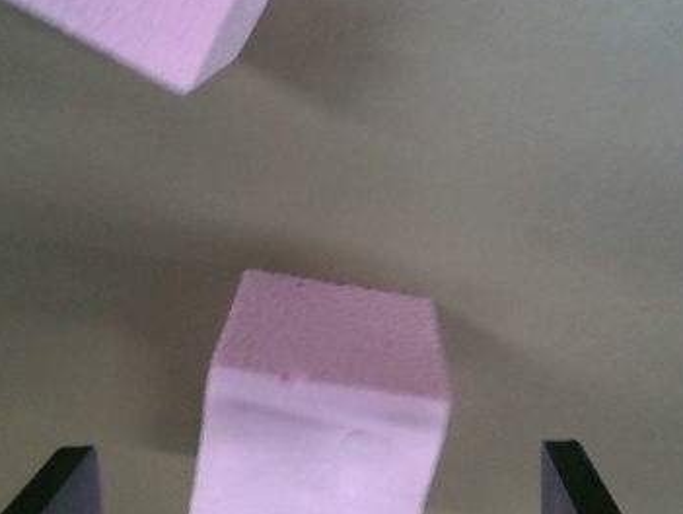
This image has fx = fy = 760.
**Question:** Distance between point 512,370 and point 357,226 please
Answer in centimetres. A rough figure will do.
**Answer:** They're about 7 centimetres apart.

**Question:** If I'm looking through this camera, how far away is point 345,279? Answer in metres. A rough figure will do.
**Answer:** About 0.24 metres from the camera.

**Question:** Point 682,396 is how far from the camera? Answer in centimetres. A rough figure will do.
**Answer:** Roughly 25 centimetres from the viewpoint.

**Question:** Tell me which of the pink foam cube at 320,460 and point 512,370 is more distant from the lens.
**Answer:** Looks like point 512,370.

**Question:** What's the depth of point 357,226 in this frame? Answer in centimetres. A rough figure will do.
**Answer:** Maybe 23 centimetres.

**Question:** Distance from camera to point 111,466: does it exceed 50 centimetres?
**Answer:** Nope.

